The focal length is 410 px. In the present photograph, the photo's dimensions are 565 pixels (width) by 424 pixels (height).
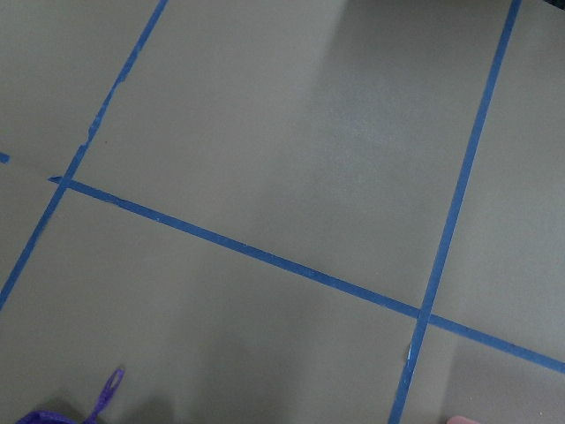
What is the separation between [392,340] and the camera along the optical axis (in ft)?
1.296

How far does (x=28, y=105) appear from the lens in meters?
0.463

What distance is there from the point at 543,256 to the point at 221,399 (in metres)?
0.349

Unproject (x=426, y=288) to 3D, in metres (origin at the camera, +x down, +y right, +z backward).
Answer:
(0.078, 0.143, -0.407)

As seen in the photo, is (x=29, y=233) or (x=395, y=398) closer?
(x=395, y=398)

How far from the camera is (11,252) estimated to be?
421 mm

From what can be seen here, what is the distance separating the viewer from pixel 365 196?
0.432 m

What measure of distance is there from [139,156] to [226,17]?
0.656 ft

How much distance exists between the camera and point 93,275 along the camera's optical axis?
414mm

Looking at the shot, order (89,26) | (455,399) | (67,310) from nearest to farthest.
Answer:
(455,399) → (67,310) → (89,26)

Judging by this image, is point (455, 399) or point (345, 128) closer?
point (455, 399)

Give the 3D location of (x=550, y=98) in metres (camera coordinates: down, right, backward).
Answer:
(-0.126, 0.300, -0.457)

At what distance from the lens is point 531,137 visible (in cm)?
44.6

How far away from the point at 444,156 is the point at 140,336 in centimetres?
36.5

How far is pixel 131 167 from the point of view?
44.4 centimetres

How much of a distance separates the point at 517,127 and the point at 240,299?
35.4cm

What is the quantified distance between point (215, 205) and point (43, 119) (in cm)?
22.2

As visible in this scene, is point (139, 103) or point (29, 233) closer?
point (29, 233)

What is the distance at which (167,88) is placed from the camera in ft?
1.533

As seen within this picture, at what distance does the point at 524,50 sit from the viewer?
1.553 ft

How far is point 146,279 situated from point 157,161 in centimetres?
12.8

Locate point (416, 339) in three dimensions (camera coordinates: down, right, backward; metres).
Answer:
(0.125, 0.128, -0.395)

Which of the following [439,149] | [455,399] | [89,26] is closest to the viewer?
[455,399]
